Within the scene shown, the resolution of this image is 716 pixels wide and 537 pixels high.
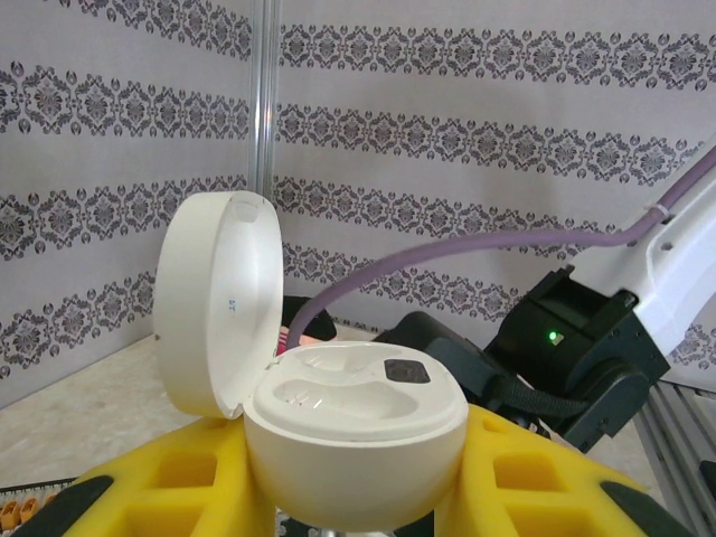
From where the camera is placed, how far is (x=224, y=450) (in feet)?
0.228

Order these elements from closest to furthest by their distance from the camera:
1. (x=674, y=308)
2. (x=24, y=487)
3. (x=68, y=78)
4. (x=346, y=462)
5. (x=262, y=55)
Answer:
(x=346, y=462), (x=674, y=308), (x=24, y=487), (x=68, y=78), (x=262, y=55)

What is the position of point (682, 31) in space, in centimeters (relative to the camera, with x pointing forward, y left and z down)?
(59.6, -45.4, -32.8)

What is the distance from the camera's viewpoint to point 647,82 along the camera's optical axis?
24.46 inches

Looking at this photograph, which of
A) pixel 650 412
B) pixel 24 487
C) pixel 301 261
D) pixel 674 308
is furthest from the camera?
pixel 301 261

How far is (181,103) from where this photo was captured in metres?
0.667

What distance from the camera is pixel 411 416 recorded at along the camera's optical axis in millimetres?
67

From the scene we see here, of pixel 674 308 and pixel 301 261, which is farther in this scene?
pixel 301 261

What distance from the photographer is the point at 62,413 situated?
0.497 meters

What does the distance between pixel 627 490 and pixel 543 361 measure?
20.8 centimetres

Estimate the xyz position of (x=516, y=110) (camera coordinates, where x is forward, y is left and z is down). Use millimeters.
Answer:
(689, -261, -255)

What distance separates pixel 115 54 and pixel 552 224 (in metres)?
0.673

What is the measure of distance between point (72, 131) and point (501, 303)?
68.6cm

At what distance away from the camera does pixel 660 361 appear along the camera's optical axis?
0.247m

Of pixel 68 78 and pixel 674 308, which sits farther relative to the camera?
pixel 68 78

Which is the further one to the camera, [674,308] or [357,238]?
[357,238]

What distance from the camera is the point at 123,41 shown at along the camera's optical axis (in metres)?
0.555

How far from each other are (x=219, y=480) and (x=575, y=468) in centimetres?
5.2

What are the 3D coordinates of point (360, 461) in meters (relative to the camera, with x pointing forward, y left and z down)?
(0.062, -0.001, 0.027)

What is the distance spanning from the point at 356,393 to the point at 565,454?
0.035 metres

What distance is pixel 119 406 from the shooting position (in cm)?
52.0

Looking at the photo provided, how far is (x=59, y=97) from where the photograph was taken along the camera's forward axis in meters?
0.495

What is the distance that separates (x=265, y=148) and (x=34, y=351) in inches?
20.25
